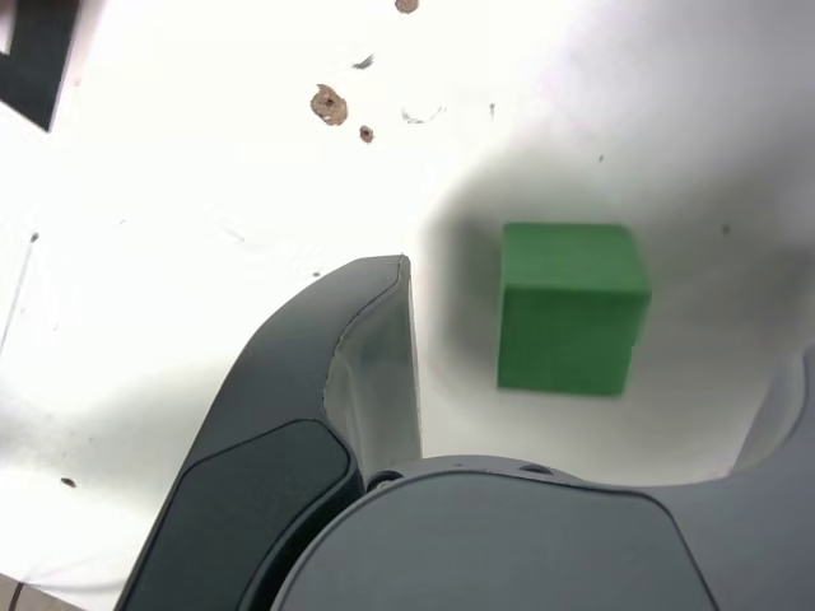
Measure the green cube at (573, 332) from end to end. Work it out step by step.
Actual size ≈ 5.5 cm
Endpoints: (571, 392), (578, 224)
Apparent size = √((578 - 571)² + (392 - 224)²) = 168 px
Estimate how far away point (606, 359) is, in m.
0.15
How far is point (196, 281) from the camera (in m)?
0.21
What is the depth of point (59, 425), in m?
0.29
